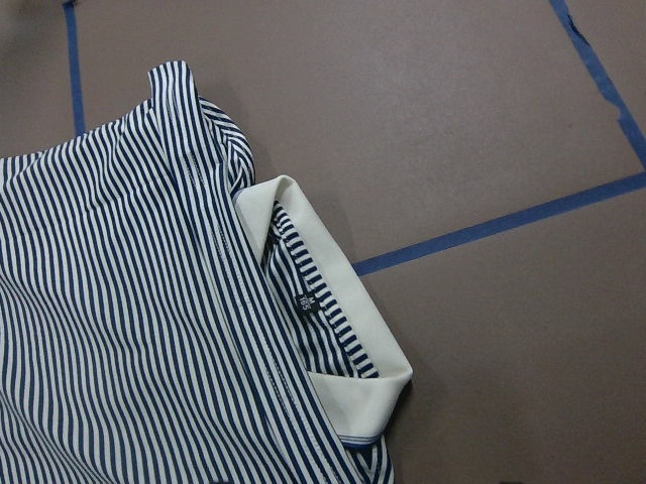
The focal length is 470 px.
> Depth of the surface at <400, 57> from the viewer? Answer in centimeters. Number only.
36.4
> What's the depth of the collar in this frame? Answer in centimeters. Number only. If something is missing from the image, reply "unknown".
31.2
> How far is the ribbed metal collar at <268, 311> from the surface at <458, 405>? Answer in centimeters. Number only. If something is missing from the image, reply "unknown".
unknown
